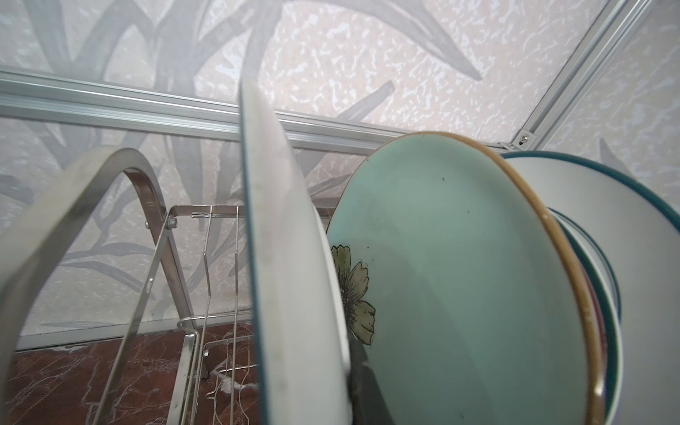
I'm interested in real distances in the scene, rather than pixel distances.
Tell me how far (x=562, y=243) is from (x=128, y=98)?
0.329 meters

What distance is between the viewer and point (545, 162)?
0.557ft

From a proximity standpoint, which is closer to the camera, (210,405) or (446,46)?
(446,46)

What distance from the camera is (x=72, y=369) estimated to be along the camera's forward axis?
14.68 inches

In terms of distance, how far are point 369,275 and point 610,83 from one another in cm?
43.5

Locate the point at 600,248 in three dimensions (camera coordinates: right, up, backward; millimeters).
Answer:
(168, -20, -148)

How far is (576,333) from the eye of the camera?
7.3 cm

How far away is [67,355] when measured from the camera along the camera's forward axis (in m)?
0.384

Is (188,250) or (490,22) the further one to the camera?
(188,250)

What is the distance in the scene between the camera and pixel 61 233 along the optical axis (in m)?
0.090

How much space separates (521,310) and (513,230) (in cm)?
2.8

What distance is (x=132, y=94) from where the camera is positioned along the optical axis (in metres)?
0.233

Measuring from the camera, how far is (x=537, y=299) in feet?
0.275

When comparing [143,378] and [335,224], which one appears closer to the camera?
[335,224]

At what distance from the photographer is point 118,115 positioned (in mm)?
231

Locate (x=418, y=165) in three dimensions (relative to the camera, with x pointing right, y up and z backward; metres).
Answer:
(0.053, 0.028, -0.145)

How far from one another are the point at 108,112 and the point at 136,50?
0.062 m
